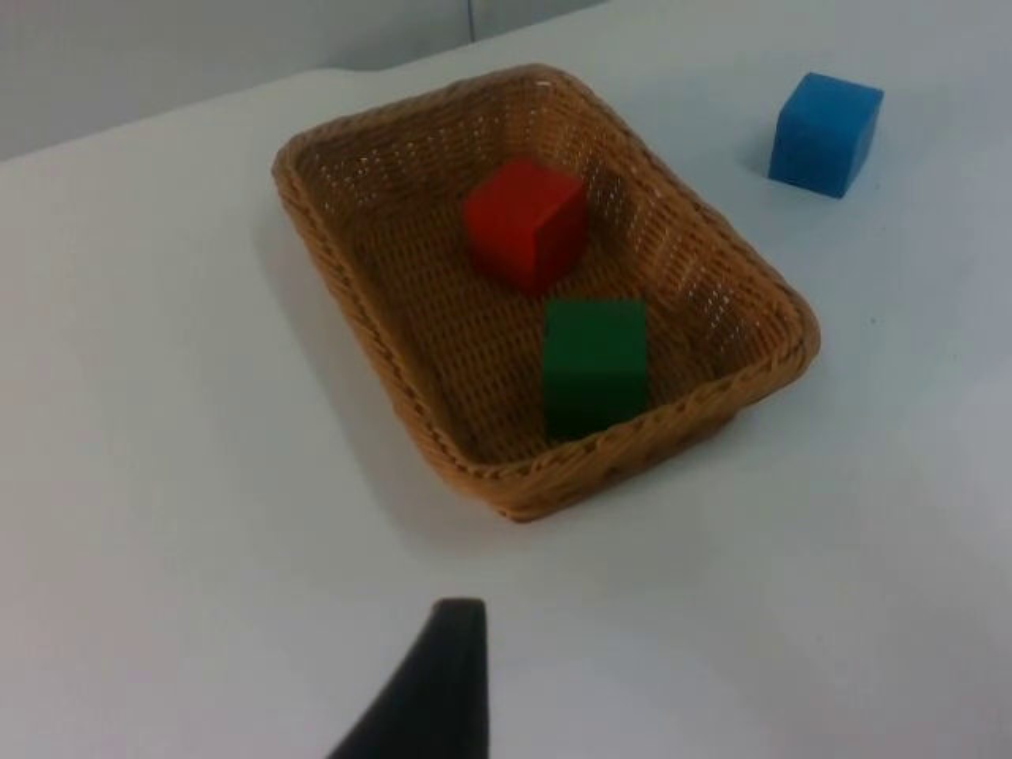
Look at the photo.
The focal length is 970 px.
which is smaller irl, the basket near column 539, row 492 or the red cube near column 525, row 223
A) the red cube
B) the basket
A

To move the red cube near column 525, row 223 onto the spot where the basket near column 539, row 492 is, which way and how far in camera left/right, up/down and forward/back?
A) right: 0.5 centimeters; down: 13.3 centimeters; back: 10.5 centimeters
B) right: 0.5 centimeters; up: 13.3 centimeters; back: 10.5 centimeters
A

